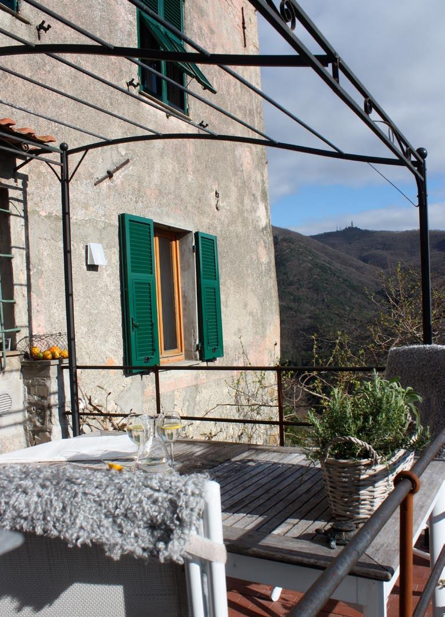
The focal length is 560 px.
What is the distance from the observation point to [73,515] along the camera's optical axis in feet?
2.58

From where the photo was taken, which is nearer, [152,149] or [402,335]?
[152,149]

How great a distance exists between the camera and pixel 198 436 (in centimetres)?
677

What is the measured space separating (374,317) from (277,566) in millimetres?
7932

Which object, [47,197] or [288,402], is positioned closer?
[47,197]

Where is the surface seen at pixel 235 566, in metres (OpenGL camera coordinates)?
(0.04, -0.77, -1.68)

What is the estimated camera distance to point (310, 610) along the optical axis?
703 millimetres

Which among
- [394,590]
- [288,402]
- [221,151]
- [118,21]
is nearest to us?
[394,590]

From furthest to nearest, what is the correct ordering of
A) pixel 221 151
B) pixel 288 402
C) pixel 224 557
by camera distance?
1. pixel 288 402
2. pixel 221 151
3. pixel 224 557

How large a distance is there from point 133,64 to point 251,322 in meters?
3.93

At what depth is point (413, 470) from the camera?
1193 millimetres

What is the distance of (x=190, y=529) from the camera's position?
75cm

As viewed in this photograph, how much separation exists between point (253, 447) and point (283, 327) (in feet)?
50.4

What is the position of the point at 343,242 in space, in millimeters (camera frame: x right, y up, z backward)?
(8181, 4468, -38125)

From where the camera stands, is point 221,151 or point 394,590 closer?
point 394,590

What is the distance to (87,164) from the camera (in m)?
5.48

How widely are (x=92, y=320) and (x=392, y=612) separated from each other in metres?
3.69

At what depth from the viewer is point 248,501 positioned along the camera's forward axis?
6.78 ft

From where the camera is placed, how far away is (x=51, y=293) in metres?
5.04

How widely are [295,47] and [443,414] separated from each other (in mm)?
1805

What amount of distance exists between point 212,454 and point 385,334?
20.4ft

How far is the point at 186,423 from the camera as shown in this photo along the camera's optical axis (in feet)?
21.4

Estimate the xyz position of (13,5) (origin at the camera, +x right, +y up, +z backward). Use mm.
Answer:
(-1761, 2552, -4750)
